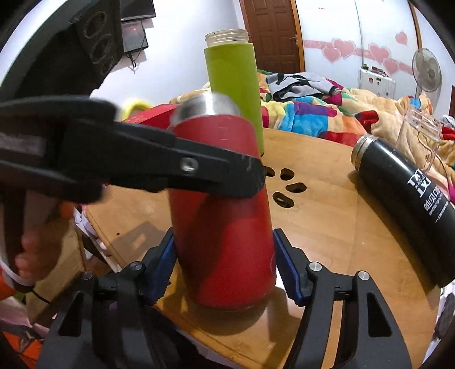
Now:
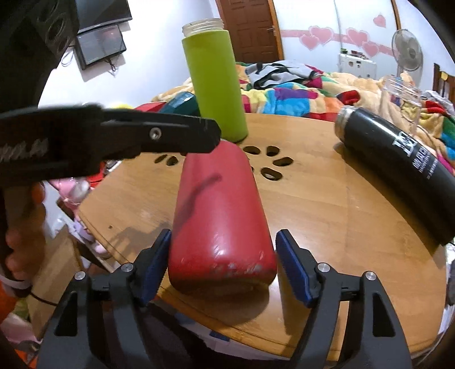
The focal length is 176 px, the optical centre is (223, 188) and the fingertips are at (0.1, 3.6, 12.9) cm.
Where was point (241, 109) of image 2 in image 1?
[259, 126]
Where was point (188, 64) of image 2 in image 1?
[209, 74]
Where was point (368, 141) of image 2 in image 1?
[384, 176]
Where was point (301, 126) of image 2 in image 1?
[317, 148]
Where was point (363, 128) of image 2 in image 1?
[381, 161]
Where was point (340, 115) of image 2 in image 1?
[358, 144]
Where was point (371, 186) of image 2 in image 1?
[380, 221]
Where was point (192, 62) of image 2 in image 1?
[213, 73]
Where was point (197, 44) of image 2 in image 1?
[219, 56]
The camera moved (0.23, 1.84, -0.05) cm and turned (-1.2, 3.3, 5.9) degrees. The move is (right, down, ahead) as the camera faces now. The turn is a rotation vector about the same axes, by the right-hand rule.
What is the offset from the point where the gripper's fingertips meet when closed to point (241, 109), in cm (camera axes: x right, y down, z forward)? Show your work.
Match in image 1: (259, 126)
Lens distortion: too large to triangulate
Estimated depth: about 22.9 cm
Right of the camera: about 2.6 cm
Down from the camera: about -11.2 cm
From the fingertips = (right, down, depth) - fingertips = (2.6, -11.2, 22.9) - (0.1, 3.6, 12.9) = (2.5, -14.8, 10.0) cm
Would closing now pinch that exact spot? no
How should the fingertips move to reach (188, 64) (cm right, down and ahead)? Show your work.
Match in image 1: (209, 74)
Lens distortion: too large to triangulate
Estimated depth: about 18.6 cm
Right of the camera: about -4.6 cm
Down from the camera: about -16.3 cm
From the fingertips = (right, down, depth) - fingertips = (-4.6, -16.3, 18.6) - (0.1, 3.6, 12.9) = (-4.7, -19.9, 5.7) cm
Would closing now pinch that exact spot? no
